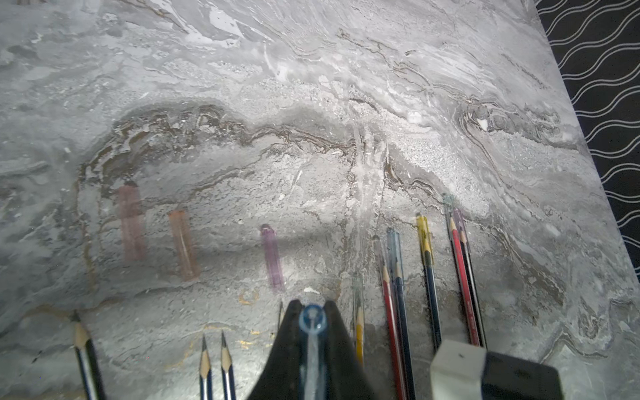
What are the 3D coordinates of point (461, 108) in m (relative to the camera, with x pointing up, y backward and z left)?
(0.106, -0.310, -0.204)

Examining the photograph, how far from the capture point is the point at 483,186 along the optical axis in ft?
0.951

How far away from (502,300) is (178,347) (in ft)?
1.072

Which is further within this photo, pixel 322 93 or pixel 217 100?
pixel 322 93

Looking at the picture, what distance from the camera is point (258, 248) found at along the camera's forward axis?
0.177m

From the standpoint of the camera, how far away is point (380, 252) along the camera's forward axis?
0.212 m

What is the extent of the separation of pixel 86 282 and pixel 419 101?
0.347 m

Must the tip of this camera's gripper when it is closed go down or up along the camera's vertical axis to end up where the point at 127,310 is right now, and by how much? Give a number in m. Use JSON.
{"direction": "down", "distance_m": 0.022}

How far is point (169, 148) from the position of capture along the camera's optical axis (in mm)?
171

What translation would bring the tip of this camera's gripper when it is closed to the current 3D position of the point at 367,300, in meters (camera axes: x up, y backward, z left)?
(-0.043, -0.105, -0.047)

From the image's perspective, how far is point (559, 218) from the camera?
0.334 metres

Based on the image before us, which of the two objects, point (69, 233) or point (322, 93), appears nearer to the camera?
point (69, 233)

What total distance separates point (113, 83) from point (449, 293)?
0.346 meters

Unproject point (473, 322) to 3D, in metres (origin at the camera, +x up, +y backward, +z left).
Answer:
(-0.127, -0.228, -0.162)

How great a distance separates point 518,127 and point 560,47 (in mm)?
317

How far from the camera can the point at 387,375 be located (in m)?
0.192

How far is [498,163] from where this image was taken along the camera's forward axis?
312 millimetres

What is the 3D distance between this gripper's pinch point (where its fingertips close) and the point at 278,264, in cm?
8.9

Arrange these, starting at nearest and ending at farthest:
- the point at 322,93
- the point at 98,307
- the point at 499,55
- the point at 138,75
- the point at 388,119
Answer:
the point at 98,307
the point at 138,75
the point at 322,93
the point at 388,119
the point at 499,55

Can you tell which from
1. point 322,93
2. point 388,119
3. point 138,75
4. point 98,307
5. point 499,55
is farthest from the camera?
point 499,55

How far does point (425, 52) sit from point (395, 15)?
0.063m

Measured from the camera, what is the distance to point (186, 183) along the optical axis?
0.556ft

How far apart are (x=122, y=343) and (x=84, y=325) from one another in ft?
0.077

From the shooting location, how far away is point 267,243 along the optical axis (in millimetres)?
180

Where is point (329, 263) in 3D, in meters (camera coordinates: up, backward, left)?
(-0.060, -0.195, -0.013)

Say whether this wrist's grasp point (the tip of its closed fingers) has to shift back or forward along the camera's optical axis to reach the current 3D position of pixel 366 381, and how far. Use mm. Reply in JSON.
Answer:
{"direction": "back", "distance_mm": 37}

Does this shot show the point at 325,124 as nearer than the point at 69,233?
No
